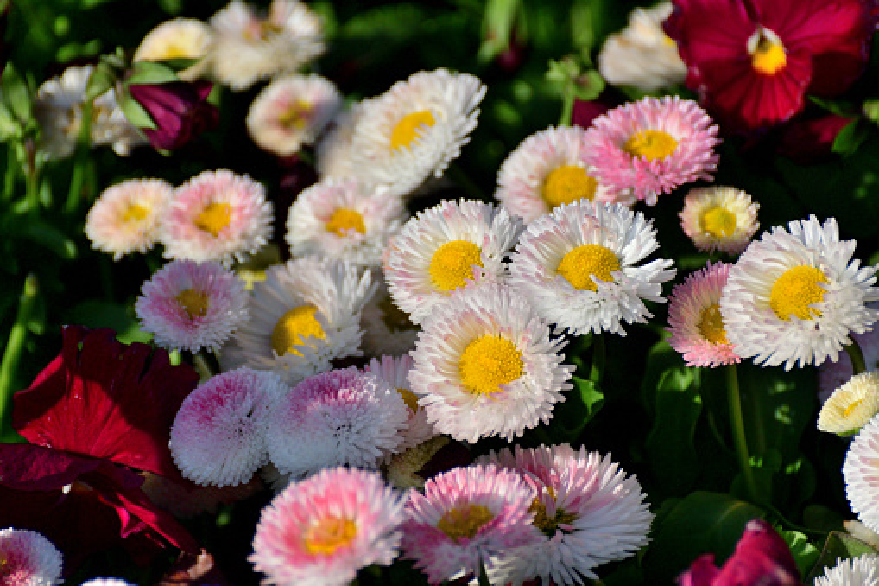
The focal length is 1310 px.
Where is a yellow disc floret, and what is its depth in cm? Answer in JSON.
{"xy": [489, 363], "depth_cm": 27.8}
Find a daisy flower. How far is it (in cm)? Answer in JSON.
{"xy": [589, 267], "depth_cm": 28.2}
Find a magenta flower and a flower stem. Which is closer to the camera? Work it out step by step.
Magenta flower: pixel (177, 111), depth ≈ 36.4 cm
Flower stem: pixel (739, 433), depth ≈ 30.9 cm
Compare the depths: 30.9 < 36.4
Closer to the camera: flower stem
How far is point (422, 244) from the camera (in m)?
0.31
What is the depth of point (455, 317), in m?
0.28
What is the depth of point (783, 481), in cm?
32.3
